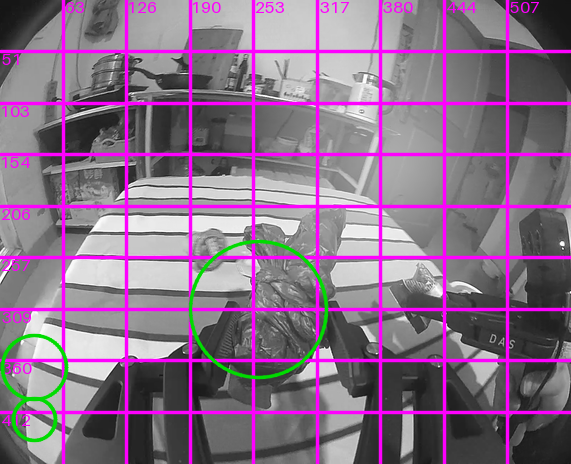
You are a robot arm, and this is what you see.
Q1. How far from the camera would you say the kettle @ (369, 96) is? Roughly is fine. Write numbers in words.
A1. twenty-eight inches

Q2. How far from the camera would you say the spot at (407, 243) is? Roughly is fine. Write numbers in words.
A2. fifteen inches

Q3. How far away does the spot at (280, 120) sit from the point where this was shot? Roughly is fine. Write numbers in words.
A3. forty-five inches

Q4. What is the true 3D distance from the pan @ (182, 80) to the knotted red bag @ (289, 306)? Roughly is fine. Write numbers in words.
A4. forty-one inches

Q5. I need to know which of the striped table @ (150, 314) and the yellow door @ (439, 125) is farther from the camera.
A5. the yellow door

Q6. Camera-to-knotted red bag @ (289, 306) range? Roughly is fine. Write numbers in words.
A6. four inches

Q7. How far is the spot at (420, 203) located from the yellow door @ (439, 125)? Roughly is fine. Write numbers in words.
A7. twenty-two inches

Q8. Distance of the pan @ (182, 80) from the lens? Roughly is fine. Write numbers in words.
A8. twenty-six inches

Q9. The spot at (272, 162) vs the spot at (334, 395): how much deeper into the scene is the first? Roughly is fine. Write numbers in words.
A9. forty-one inches

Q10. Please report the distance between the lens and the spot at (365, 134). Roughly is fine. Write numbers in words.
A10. forty-six inches

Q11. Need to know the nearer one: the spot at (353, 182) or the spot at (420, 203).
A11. the spot at (353, 182)

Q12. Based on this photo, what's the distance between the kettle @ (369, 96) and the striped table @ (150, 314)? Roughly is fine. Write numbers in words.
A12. forty inches

